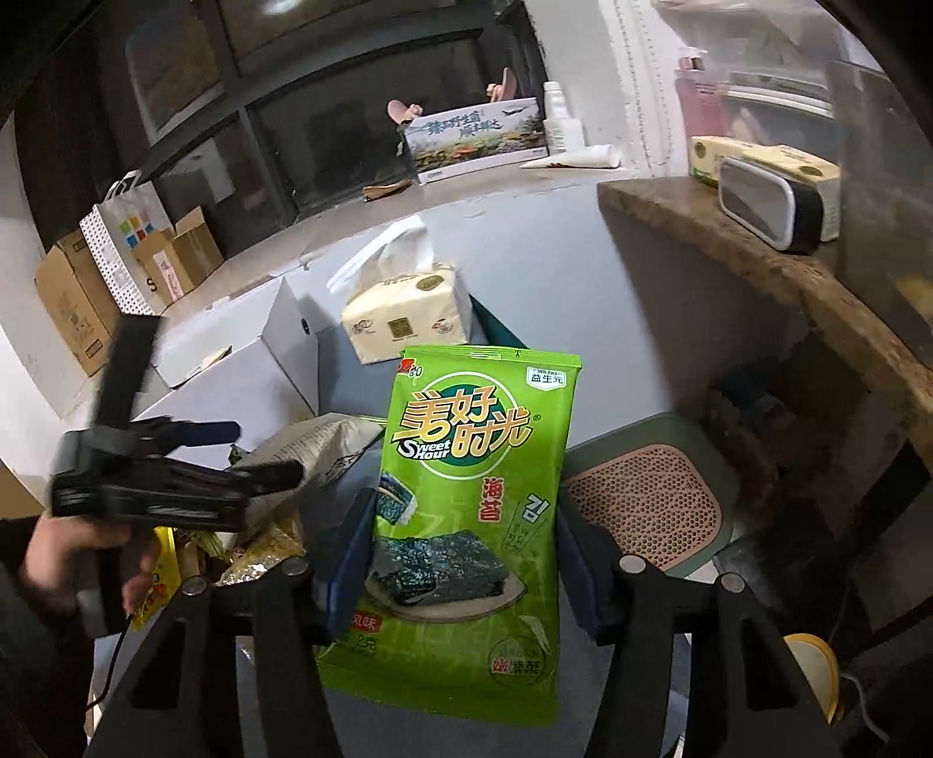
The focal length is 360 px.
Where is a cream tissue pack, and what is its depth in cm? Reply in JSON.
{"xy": [403, 298], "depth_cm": 36.4}
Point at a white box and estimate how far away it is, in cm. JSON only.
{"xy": [263, 388], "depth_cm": 32.2}
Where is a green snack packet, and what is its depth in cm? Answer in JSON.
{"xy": [455, 620], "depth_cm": 8.9}
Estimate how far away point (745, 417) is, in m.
0.693
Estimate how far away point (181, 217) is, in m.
0.766
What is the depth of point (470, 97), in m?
0.731
